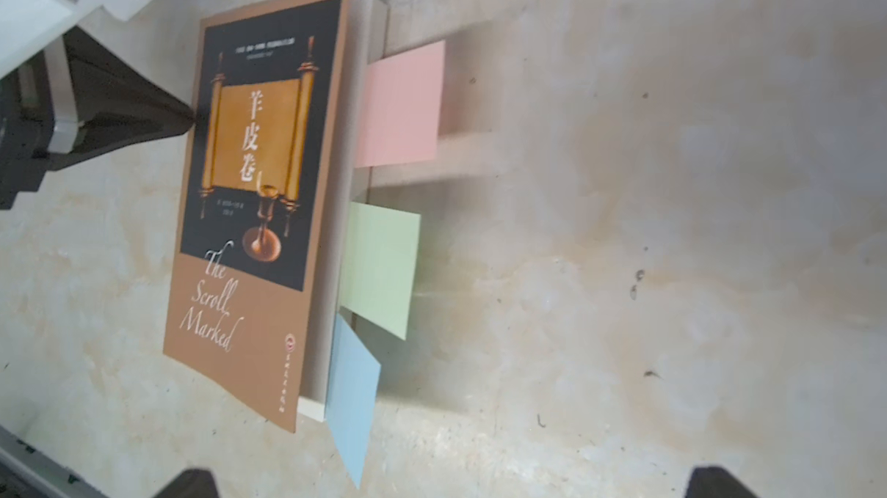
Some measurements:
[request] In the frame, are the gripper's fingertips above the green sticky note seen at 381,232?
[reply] No.
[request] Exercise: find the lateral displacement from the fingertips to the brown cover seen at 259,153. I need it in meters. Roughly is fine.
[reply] 0.11 m to the left.
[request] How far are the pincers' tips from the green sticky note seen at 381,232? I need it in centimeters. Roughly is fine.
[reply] 15 cm.
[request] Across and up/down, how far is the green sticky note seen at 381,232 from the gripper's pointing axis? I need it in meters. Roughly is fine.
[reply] 0.04 m to the left and 0.04 m down.
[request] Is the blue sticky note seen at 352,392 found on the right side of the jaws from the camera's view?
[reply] No.
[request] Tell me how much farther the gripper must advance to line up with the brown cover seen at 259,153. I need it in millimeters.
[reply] 180 mm.
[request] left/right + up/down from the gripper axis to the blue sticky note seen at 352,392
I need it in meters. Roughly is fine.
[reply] 0.05 m to the left and 0.10 m down.
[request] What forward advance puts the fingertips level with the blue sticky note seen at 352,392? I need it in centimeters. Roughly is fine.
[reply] 10 cm.
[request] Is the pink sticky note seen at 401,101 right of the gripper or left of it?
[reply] Left.
